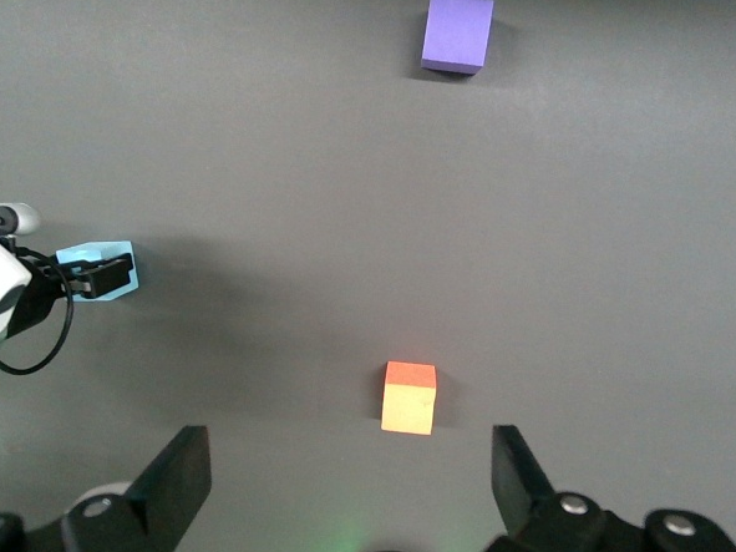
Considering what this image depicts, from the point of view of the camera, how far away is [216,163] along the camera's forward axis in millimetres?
579

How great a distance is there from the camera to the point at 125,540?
0.09 m

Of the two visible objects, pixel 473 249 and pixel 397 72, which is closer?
pixel 397 72

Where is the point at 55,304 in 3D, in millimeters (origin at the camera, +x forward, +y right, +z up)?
(648, -421, -39)

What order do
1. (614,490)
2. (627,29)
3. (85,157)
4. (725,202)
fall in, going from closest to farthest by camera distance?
(627,29)
(725,202)
(85,157)
(614,490)

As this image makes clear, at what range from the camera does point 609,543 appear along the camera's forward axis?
98 mm

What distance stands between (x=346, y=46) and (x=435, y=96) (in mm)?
113

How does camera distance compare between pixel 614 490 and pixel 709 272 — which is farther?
pixel 614 490

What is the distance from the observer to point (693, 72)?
0.51m

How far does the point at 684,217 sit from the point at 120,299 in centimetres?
70.2

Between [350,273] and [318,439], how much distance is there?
24.0cm

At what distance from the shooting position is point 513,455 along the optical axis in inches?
5.04

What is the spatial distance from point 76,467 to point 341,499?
1.297ft

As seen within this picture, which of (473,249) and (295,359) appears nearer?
(473,249)

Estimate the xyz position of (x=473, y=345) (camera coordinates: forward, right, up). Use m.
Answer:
(0.606, 0.133, -0.088)

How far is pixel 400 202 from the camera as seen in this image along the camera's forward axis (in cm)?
57.0

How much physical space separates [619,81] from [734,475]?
52.0 centimetres

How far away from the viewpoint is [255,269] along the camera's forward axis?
0.61 meters

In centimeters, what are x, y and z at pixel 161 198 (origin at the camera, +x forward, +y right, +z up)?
(59.7, -25.6, 9.6)

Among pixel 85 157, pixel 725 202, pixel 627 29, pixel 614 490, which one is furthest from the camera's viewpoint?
pixel 614 490

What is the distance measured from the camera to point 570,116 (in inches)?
20.79

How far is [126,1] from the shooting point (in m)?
0.54

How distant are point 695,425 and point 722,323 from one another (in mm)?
138
